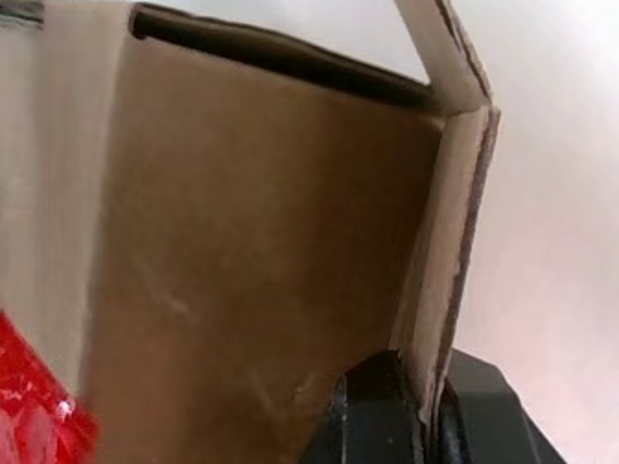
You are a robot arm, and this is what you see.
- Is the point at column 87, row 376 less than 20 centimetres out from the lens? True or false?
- true
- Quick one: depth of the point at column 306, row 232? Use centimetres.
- 9.6 centimetres
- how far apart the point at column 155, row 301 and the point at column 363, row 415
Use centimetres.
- 3.4 centimetres
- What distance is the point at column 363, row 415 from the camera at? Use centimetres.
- 7.0 centimetres
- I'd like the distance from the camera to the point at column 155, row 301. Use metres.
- 0.092 metres
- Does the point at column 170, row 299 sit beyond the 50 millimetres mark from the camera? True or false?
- true
